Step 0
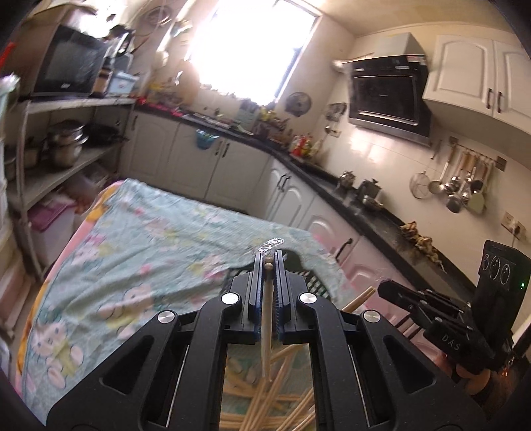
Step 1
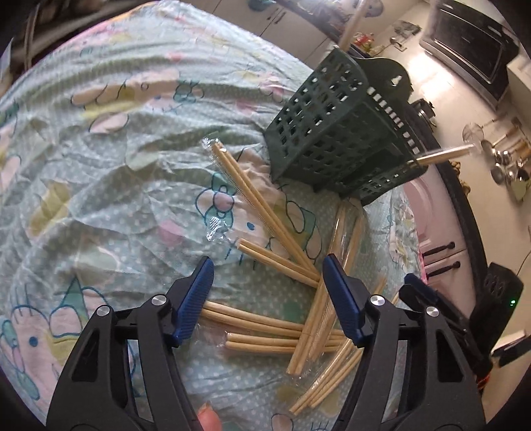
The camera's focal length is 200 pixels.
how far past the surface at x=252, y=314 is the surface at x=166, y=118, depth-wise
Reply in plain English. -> 0.02 metres more distance.
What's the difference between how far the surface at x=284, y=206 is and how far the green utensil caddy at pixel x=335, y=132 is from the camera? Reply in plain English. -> 0.03 metres farther.
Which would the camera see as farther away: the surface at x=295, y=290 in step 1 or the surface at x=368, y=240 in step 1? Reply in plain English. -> The surface at x=368, y=240 in step 1 is deeper.
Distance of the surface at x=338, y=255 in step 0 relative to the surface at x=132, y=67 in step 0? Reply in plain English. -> Close to 2.09 metres.
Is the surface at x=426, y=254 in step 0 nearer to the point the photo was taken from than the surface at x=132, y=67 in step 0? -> Yes.
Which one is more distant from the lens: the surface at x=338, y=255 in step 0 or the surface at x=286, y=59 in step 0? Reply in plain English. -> I'd go with the surface at x=286, y=59 in step 0.
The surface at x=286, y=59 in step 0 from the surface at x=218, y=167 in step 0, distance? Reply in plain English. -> ~1.54 metres
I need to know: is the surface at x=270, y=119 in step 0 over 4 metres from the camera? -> No.
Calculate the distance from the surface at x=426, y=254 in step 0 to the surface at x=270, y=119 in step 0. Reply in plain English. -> About 1.89 metres, straight-line.
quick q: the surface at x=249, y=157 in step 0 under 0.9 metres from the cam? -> No.
